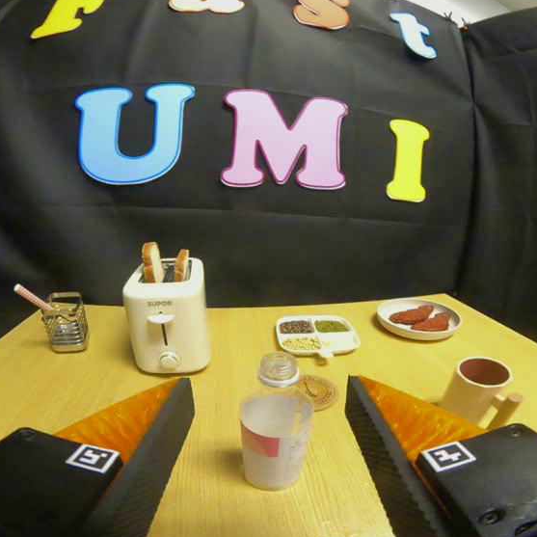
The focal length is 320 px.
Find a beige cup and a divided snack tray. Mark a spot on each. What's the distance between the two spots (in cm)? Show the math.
Beige cup: pixel (481, 390), depth ~ 27.5 cm
Divided snack tray: pixel (317, 335), depth ~ 60.3 cm
Gap in the image plane ~ 15.5 cm
Depth gap = 60.3 - 27.5 = 32.8 cm
Distance = sqrt(gap in the image plane**2 + depth gap**2) = sqrt(15.5**2 + 32.8**2) = 36.3 cm
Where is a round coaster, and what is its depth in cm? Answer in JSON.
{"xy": [319, 392], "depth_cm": 41.3}
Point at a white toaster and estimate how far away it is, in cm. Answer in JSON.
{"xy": [168, 328], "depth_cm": 43.5}
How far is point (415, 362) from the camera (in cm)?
50.2
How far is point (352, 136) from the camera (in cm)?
85.0
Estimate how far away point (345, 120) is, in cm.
83.4
